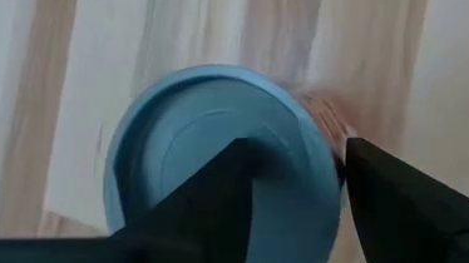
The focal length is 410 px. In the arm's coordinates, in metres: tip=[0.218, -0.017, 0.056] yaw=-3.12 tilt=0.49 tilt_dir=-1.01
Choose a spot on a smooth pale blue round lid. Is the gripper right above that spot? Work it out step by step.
Smooth pale blue round lid: pixel (216, 103)
Where the gripper would land: (298, 157)
Gap right in the image ≈ -0.021 m
Gap up in the image ≈ 0.014 m
Image right, in the arm's axes = (cos(yaw), sin(yaw)) = (cos(-3.12), sin(-3.12)) = (-1.000, -0.022)
Image up, in the arm's axes = (-sin(yaw), cos(yaw)) = (0.022, -1.000)
Move = gap right · image right + gap up · image up = -0.021 · (-1.000, -0.022) + 0.014 · (0.022, -1.000) = (0.021, -0.014) m
New position = tip + move = (0.218, -0.017) + (0.021, -0.014) = (0.239, -0.031) m
Length of the move = √(0.021² + (-0.014)²) = 0.025 m
Lined up (within 0.02 m)? 0.025 ≥ 0.02, so no
